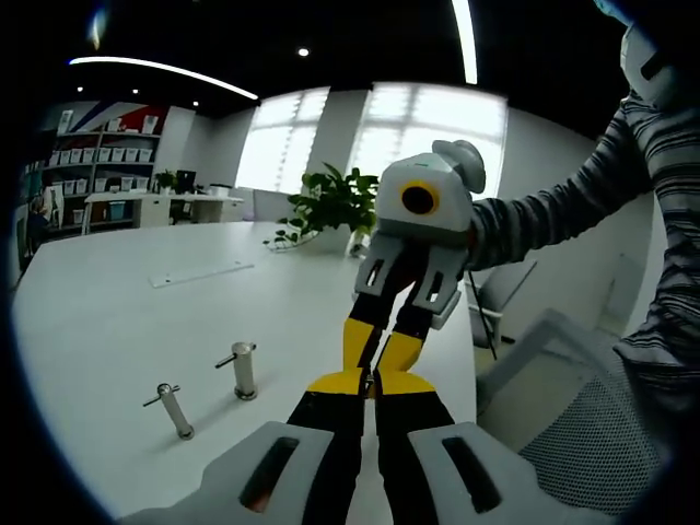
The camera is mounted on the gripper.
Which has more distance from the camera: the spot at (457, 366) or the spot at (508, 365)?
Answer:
It's the spot at (457, 366).
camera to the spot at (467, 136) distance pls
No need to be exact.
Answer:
That's 2.18 m.
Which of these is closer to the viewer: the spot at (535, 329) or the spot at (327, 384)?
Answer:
Going with the spot at (327, 384).
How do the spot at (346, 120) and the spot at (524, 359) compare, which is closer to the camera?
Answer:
The spot at (524, 359), I think.
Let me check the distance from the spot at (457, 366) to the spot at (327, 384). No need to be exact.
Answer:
Looks like 0.33 m.
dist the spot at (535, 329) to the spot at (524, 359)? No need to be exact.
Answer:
The distance is about 0.05 m.
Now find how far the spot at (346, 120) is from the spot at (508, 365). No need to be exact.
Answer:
Around 3.20 m.
